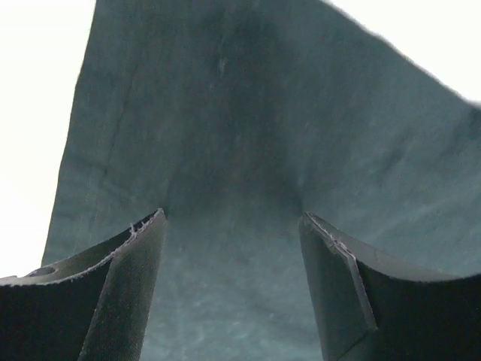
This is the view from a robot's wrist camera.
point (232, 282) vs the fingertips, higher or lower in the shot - lower
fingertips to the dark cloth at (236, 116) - 5.0 centimeters
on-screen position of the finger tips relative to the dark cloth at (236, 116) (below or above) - below
